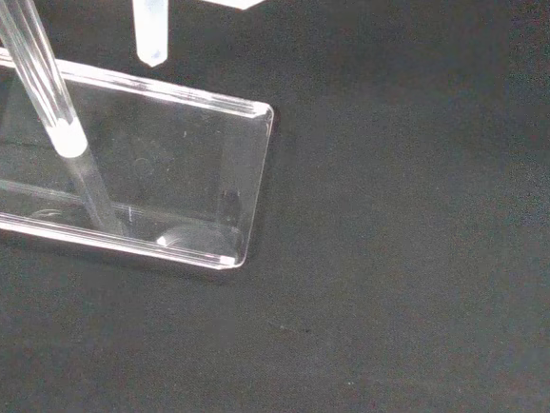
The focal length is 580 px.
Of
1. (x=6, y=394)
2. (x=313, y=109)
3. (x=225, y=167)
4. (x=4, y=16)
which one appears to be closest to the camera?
(x=4, y=16)

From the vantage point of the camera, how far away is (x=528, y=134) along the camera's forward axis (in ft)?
1.126

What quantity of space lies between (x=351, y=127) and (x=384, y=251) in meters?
0.075

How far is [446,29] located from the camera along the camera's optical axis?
1.200 feet

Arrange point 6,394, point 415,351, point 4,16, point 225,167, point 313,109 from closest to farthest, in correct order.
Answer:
1. point 4,16
2. point 6,394
3. point 415,351
4. point 225,167
5. point 313,109

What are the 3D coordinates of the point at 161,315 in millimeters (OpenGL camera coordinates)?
(-55, -52, -278)

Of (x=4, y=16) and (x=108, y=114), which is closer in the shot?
(x=4, y=16)

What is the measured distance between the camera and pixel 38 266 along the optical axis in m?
0.280

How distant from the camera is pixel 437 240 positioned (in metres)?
0.311

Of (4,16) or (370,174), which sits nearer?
(4,16)

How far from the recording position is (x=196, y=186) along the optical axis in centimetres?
30.4

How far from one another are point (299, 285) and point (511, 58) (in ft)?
0.653

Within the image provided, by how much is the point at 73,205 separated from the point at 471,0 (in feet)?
0.902

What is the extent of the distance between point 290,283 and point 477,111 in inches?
6.09

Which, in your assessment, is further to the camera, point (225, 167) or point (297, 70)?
point (297, 70)

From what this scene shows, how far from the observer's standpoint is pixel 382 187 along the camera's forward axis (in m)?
0.319

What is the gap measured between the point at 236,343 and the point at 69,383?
7.7cm

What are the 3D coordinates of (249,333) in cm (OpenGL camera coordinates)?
(-1.2, -6.2, -28.0)

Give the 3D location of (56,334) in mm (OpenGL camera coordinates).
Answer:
(-101, -59, -270)

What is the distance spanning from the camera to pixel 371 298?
294 mm

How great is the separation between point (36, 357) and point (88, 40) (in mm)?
177

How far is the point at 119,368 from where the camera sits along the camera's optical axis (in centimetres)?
26.7

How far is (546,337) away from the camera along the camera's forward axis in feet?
0.977
